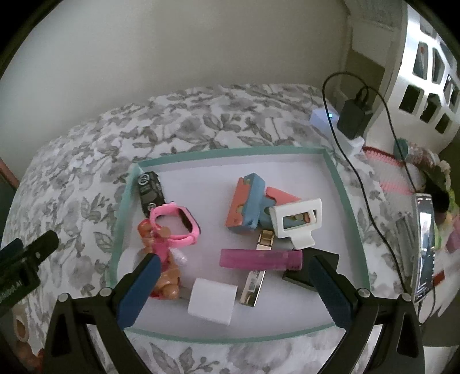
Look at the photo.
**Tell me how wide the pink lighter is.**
About 0.019 m.

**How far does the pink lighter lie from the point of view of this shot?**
About 0.162 m.

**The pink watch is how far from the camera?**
About 0.205 m.

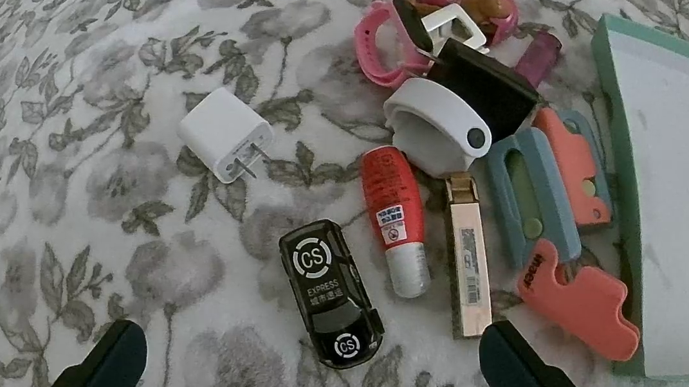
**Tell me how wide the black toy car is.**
About 0.031 m.

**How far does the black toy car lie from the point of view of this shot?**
About 0.170 m.

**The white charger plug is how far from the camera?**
About 0.211 m.

